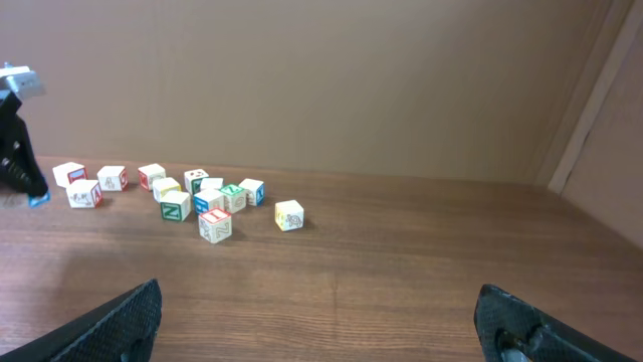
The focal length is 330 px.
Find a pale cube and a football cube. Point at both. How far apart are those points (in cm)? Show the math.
Pale cube: at (288, 210), depth ≈ 43.9 cm
Football cube: at (83, 190), depth ≈ 44.3 cm
Gap in the image plane ≈ 28.4 cm
Depth gap = 44.3 - 43.9 = 0.4 cm
Distance = sqrt(gap in the image plane^2 + depth gap^2) = sqrt(28.4^2 + 0.4^2) = 28.4 cm
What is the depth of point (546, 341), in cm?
6.6
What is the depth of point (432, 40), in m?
0.556
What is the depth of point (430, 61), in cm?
57.2
